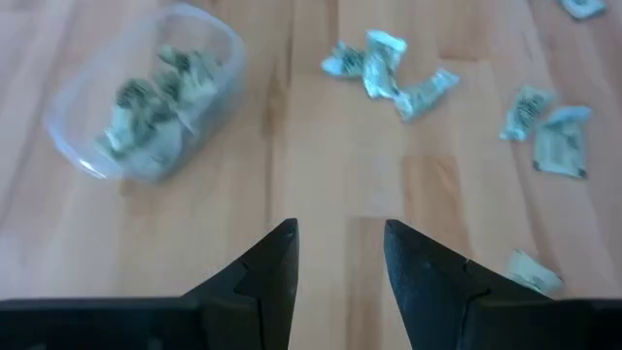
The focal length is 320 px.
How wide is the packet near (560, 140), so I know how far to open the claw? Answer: Best guess: 3.6 centimeters.
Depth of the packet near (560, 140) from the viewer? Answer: The packet near (560, 140) sits about 23.6 centimeters away.
